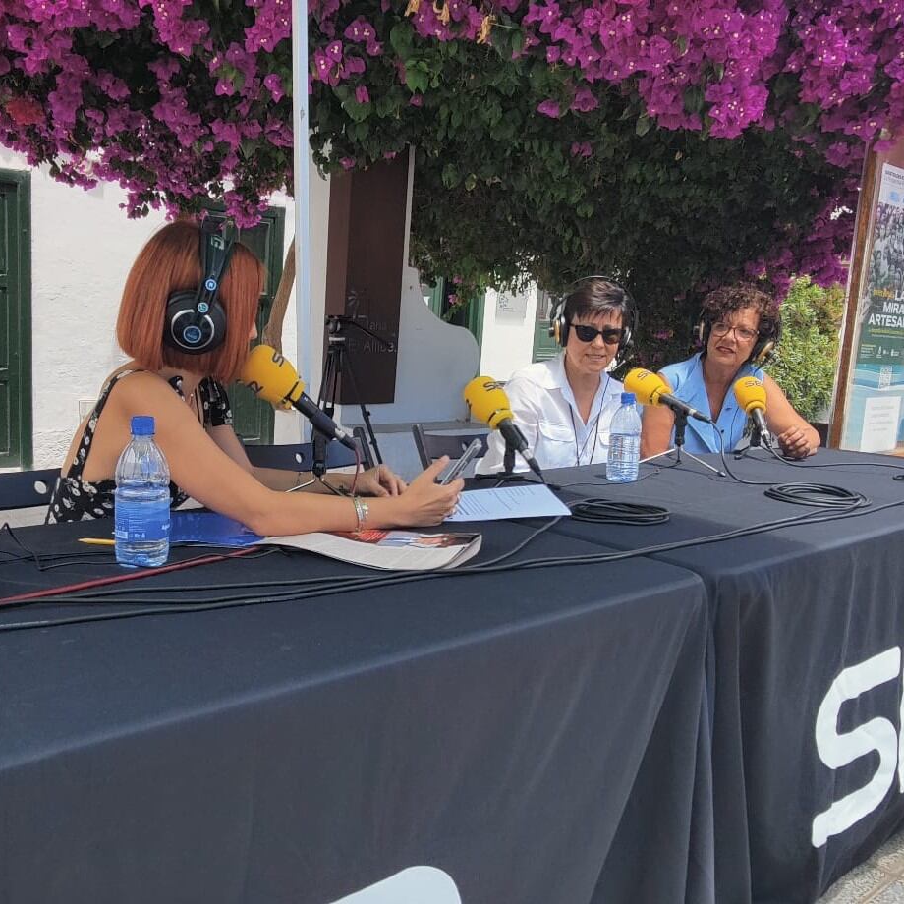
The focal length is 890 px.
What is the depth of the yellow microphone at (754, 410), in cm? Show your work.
Edge pixels: (744, 376), (771, 448)
Real span across the view ~ 25.0 cm
Span in pixels = sqrt((771 - 744)**2 + (448 - 376)**2) = 77 px
Distance = focal length * real span / span in pixels = 890 * 25.0 / 77 = 289.0 cm
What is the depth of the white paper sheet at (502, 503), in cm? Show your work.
Edge pixels: (448, 517), (570, 510)
Real span across the view ~ 29.5 cm
Span in pixels = sqrt((570 - 448)**2 + (517 - 510)**2) = 122 px
Distance = focal length * real span / span in pixels = 890 * 29.5 / 122 = 215.2 cm
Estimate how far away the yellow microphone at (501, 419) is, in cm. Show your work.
Edge pixels: (495, 380), (541, 481)
Real span across the view ~ 29.0 cm
Span in pixels = sqrt((541 - 495)**2 + (481 - 380)**2) = 111 px
Distance = focal length * real span / span in pixels = 890 * 29.0 / 111 = 232.5 cm
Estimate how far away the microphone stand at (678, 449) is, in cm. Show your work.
Edge pixels: (640, 459), (726, 474)
Real span across the view ~ 29.0 cm
Span in pixels = sqrt((726 - 640)**2 + (474 - 459)**2) = 87 px
Distance = focal length * real span / span in pixels = 890 * 29.0 / 87 = 296.7 cm
